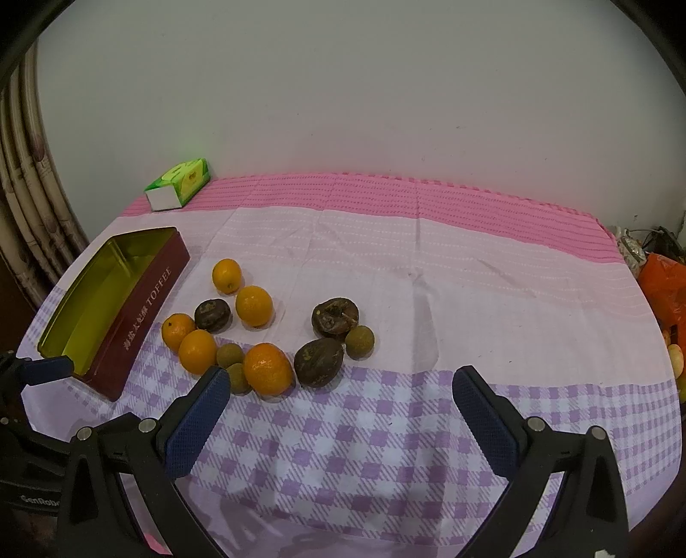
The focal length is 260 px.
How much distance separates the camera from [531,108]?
0.964 ft

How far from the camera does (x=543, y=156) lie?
1.151ft

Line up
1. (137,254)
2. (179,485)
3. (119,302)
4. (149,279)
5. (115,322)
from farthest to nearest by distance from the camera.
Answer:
(137,254) → (119,302) → (149,279) → (115,322) → (179,485)

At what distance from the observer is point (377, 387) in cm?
20.5

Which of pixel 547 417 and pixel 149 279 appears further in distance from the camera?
pixel 149 279

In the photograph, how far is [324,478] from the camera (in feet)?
0.508

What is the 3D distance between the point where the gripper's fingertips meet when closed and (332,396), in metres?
0.086

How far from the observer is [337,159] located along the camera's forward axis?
1.537 ft

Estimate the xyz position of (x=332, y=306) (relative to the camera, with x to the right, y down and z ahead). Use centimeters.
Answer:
(-0.8, 1.3, 23.2)

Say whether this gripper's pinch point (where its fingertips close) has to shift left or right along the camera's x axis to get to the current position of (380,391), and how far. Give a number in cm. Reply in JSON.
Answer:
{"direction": "right", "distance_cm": 3.0}

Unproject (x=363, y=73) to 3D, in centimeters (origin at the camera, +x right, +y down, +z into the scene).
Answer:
(3.9, -37.2, 33.5)

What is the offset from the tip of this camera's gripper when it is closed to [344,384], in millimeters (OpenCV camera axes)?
(1, 40, 79)

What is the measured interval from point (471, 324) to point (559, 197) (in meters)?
0.439

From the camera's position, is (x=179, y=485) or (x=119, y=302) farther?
(x=119, y=302)

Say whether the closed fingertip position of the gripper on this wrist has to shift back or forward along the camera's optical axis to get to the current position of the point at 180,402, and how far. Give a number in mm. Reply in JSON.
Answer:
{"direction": "back", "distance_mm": 57}

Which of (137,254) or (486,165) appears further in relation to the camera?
(486,165)

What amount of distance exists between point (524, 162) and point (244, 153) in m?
0.576

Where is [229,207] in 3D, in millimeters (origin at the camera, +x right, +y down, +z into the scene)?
(-201, -152, 427)

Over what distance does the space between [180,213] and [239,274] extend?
29.0 cm

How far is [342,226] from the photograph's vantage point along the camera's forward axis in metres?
0.359

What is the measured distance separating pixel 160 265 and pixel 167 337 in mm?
110

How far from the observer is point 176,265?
0.301m

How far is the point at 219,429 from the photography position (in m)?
0.178

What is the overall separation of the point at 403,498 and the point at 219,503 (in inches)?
5.35

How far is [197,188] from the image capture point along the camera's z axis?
0.488 meters

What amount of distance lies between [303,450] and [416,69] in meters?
0.532

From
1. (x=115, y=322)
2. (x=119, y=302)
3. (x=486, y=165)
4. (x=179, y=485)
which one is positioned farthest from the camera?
(x=486, y=165)
